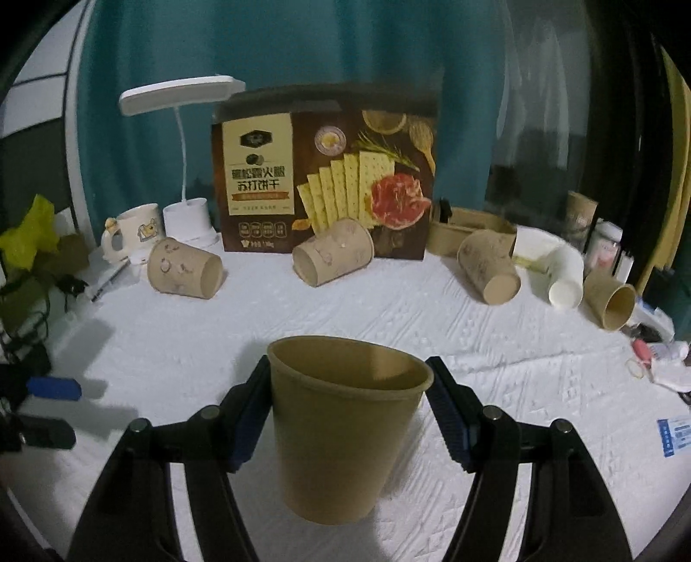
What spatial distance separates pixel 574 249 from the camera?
0.302m

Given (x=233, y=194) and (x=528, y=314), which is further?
(x=233, y=194)

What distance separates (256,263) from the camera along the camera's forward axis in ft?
1.263

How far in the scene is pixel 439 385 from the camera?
0.318ft

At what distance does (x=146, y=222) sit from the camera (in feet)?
1.265

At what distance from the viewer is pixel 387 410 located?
79 millimetres

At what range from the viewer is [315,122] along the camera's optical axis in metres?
0.303

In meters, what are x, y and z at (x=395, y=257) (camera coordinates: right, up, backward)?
(0.071, 0.050, -0.401)

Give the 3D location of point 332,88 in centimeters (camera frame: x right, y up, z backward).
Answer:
(-2.2, 26.6, -27.7)

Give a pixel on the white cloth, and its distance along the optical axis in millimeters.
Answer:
(497, 346), 243 millimeters

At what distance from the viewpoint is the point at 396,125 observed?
0.300 metres

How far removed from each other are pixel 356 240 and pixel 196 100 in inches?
11.83

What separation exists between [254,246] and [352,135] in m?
0.230

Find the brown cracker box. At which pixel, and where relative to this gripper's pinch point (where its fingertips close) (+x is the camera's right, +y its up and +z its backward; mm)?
[324, 173], offset (-35, 197, -212)

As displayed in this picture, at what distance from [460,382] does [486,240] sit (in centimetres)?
20.2

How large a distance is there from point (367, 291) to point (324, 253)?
0.233 feet

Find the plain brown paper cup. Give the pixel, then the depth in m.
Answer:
(341, 432), 0.079 m

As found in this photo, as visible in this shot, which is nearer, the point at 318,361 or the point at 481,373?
the point at 318,361

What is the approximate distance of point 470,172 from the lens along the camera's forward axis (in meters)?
0.413

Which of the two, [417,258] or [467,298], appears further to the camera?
[417,258]
